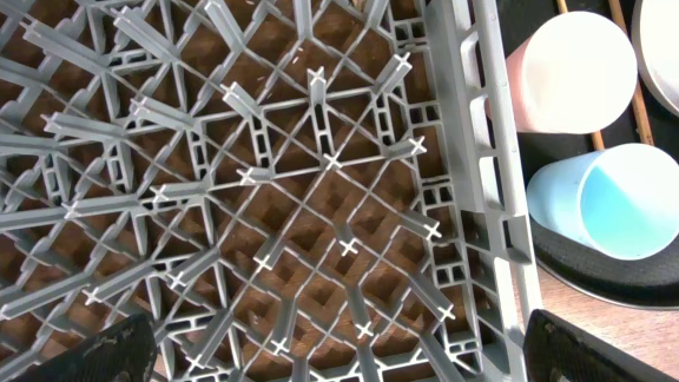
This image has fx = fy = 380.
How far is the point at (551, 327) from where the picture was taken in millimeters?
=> 84
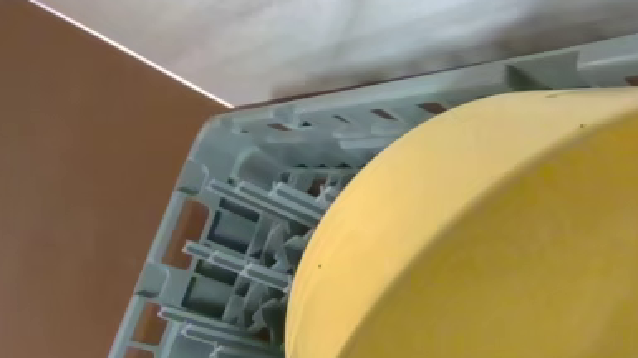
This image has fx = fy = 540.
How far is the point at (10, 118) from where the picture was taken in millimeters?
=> 582
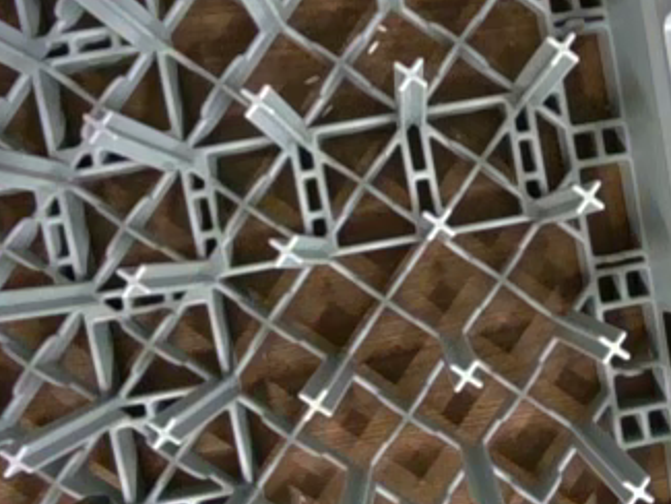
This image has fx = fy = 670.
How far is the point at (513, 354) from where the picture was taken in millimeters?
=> 310
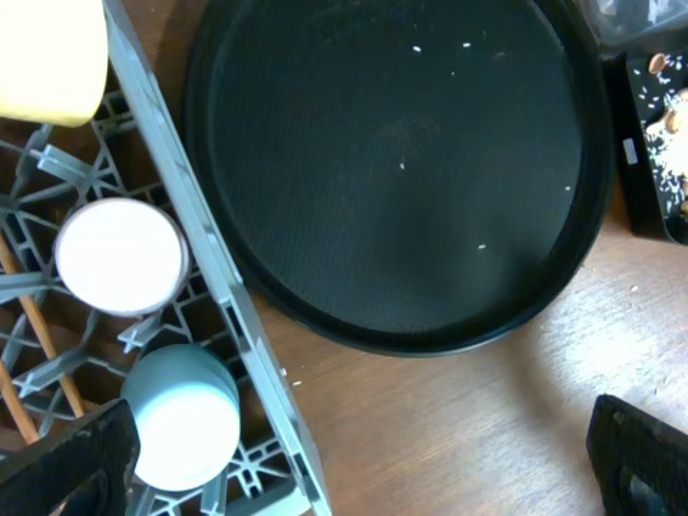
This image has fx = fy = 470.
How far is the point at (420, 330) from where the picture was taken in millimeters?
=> 384
